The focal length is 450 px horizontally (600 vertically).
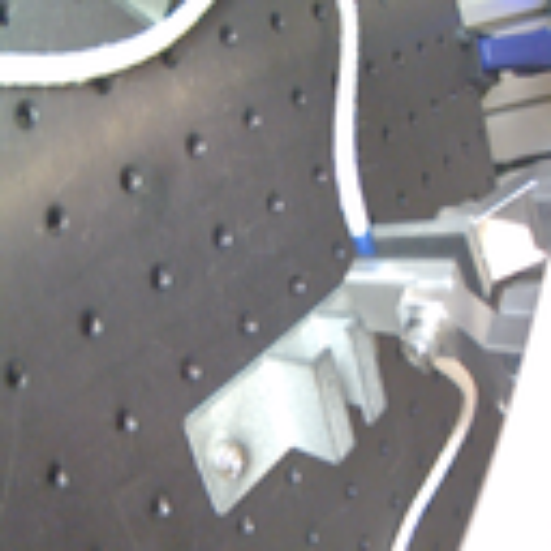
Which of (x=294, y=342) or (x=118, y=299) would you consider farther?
(x=294, y=342)

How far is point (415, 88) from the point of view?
0.736 feet

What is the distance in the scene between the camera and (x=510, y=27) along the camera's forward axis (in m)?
0.264

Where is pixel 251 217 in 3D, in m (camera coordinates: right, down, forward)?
(-0.007, -0.015, 0.161)

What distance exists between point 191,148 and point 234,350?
55 millimetres

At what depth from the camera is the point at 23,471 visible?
0.112m

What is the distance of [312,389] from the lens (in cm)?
14.4

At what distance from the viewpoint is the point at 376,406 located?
0.522 feet

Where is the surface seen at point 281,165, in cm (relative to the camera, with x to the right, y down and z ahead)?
(0.4, -3.1, 16.9)

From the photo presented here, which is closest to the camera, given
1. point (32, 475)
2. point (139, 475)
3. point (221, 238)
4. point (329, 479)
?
point (32, 475)

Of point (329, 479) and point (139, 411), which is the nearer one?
point (139, 411)

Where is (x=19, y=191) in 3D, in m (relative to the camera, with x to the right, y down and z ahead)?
(-0.071, -0.017, 0.113)

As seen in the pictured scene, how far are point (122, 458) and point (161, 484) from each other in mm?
15

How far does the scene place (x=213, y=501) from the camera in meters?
0.148

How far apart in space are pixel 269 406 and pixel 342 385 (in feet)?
0.102

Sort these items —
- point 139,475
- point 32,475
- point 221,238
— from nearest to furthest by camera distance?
point 32,475 → point 139,475 → point 221,238

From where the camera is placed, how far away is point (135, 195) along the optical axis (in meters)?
0.134

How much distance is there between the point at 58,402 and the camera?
4.68 inches

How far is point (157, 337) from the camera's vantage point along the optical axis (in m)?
0.138

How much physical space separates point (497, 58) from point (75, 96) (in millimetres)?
252

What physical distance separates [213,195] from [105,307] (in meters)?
0.046

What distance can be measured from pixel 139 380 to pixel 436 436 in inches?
6.68

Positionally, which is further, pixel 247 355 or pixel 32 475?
pixel 247 355
